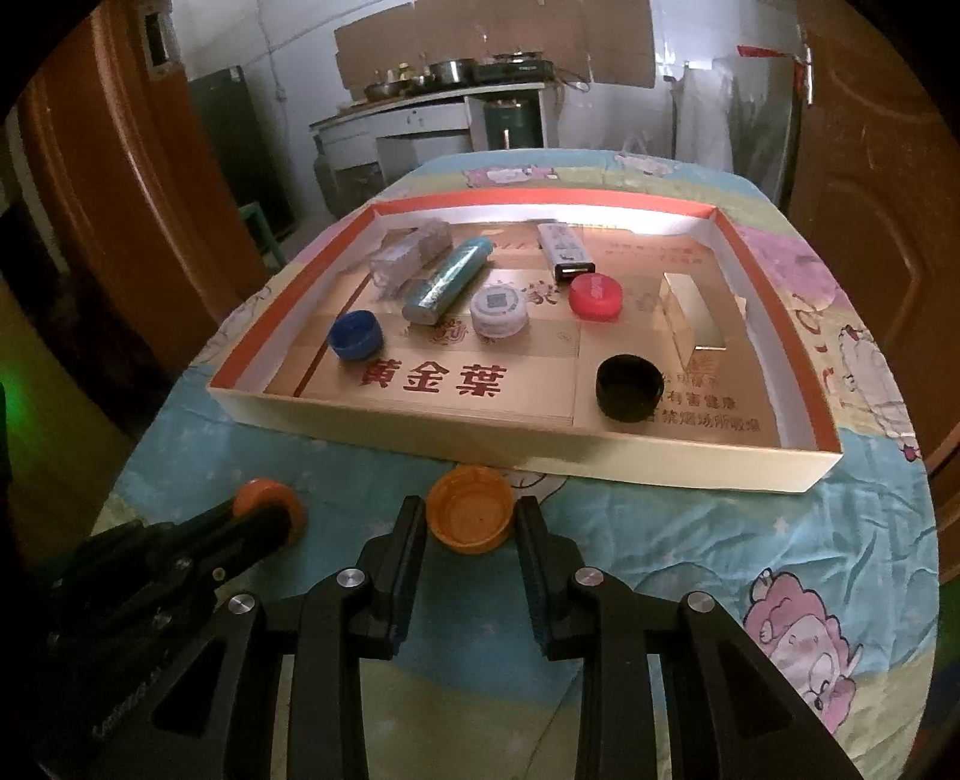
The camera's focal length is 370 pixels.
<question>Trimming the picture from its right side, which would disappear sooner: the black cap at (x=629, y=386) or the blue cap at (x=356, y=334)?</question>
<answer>the black cap</answer>
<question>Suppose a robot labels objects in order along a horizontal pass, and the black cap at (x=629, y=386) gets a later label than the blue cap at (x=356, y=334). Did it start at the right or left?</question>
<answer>left</answer>
